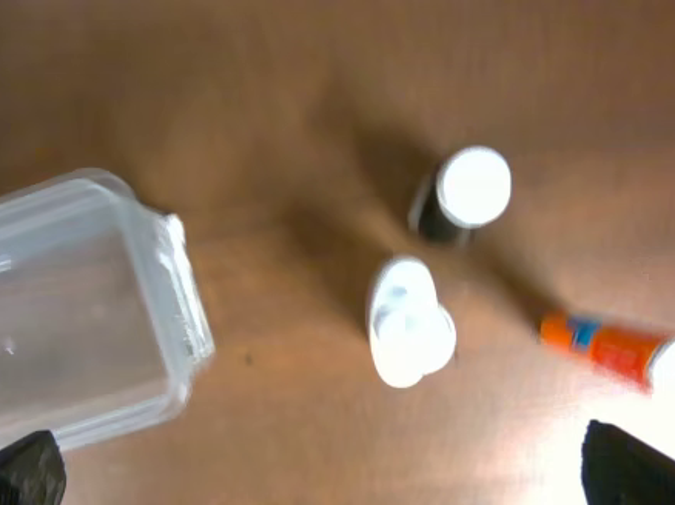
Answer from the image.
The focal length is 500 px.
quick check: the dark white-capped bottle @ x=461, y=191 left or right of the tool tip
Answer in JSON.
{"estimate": "right"}

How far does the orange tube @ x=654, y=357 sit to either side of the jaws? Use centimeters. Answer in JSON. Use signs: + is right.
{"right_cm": 14.3}

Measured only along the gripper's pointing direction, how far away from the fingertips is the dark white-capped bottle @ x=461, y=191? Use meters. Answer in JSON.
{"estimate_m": 0.148}

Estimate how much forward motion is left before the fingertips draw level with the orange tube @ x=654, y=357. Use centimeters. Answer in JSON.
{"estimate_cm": 10.0}

